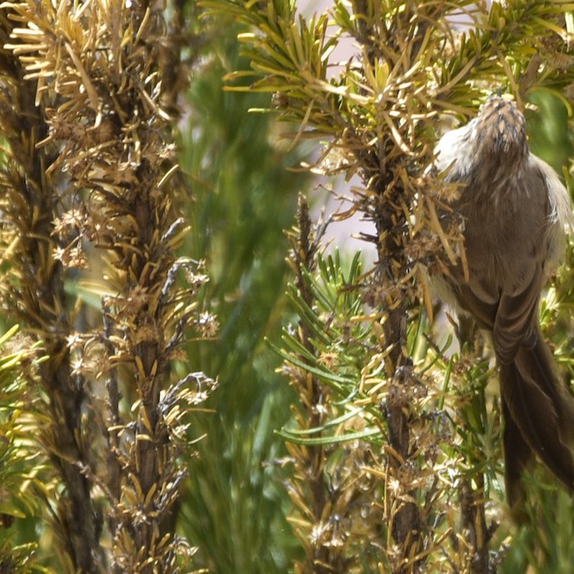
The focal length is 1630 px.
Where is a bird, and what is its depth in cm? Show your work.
Pixel: (513, 294)
Opposite edges: (481, 106), (566, 486)
Apparent size = sqrt((566 - 481)^2 + (486 - 106)^2) = 389 px
Real size ≈ 14.0 cm
Depth = focal length * real size / apparent size = 1630 * 14.0 / 389 = 58.7 cm
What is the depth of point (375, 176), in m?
0.43
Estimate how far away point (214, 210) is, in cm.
66.7
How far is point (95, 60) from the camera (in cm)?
42.8
